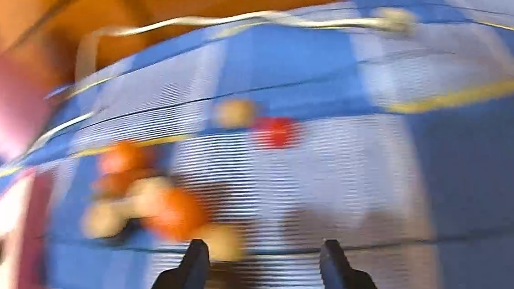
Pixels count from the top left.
Planning a pinch grasp on the red cherry tomato at x=275, y=131: how wide is it in inches? Answer in JSON.
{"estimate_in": 1.2}

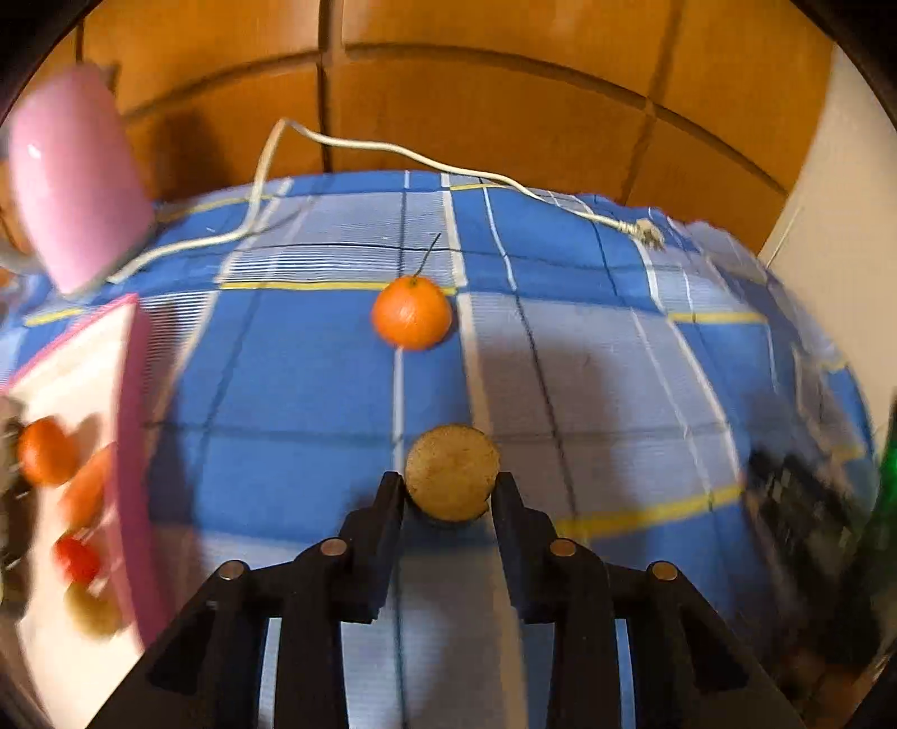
Planning a pinch grasp on the small orange at x=412, y=314: how wide is it in inches? Answer in JSON.
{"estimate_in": 1.5}

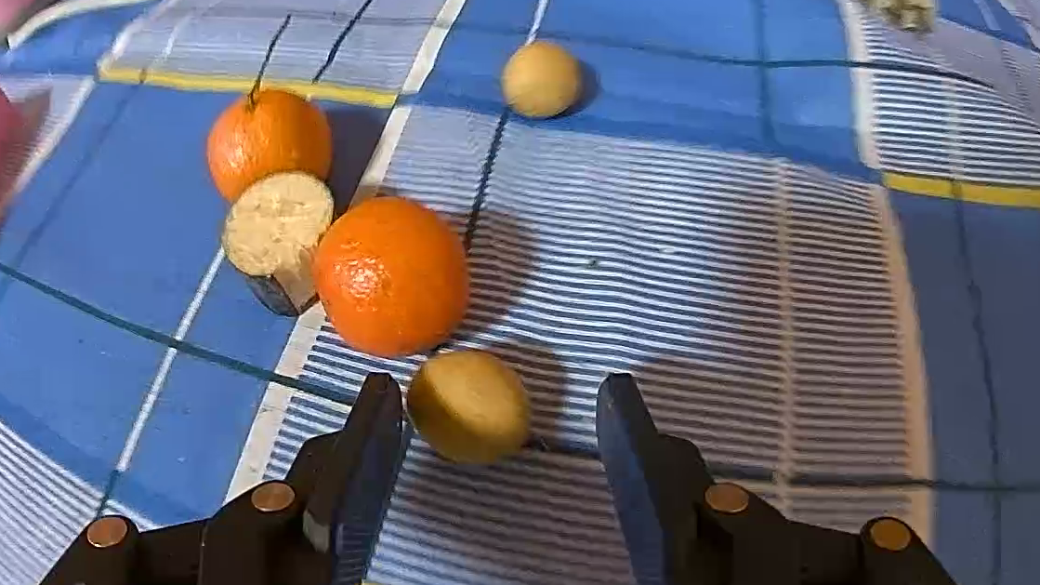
Planning a pinch grasp on the small tan ball at x=538, y=79: how wide is it in inches? Answer in JSON.
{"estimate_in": 1.0}

